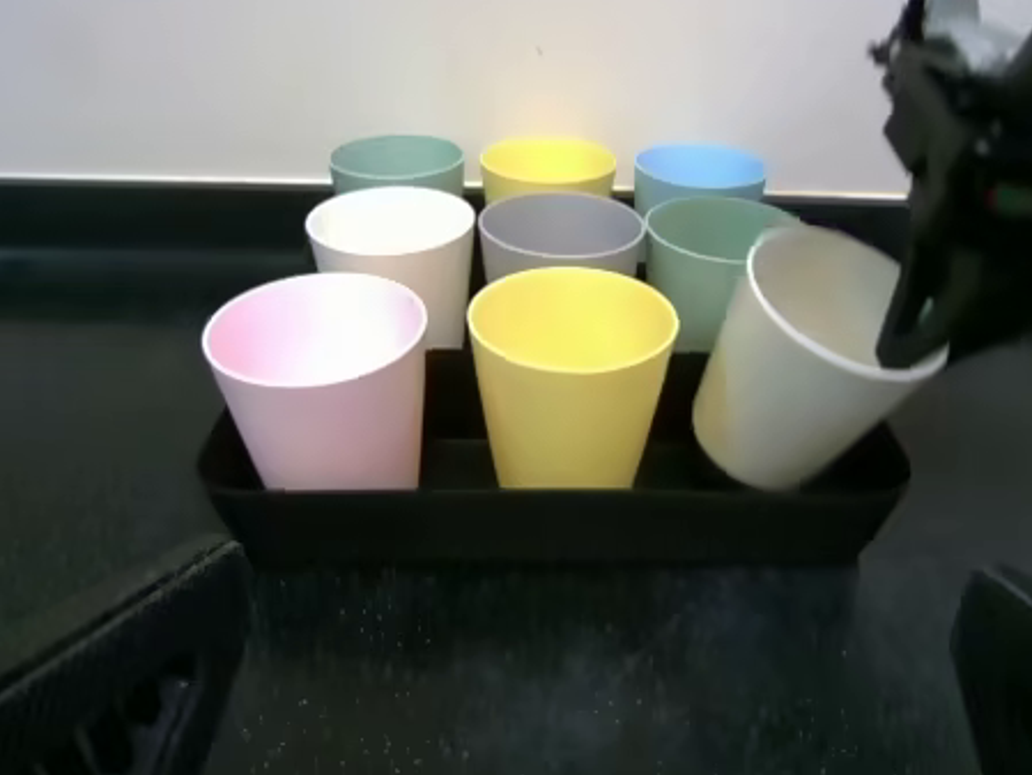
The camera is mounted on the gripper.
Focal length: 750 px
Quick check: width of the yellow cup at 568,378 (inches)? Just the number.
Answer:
2.7
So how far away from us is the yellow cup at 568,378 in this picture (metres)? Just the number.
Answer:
0.246
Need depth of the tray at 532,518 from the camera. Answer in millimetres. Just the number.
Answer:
273
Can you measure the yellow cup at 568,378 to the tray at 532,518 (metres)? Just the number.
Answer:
0.060
